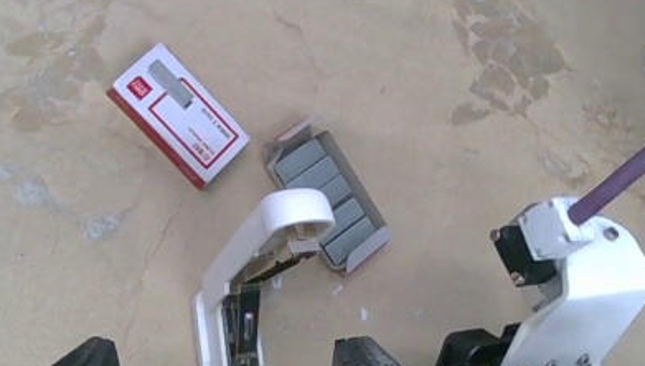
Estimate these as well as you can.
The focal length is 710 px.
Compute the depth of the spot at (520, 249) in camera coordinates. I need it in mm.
Looks like 280 millimetres.

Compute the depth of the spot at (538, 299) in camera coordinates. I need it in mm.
Looks like 285 millimetres.

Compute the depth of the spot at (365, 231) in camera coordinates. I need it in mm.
Looks like 408 millimetres.

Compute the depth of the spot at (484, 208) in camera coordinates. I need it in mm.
Looks like 462 millimetres.

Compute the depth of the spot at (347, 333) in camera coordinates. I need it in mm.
Looks like 398 millimetres.

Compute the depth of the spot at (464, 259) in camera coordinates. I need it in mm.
Looks like 447 millimetres.

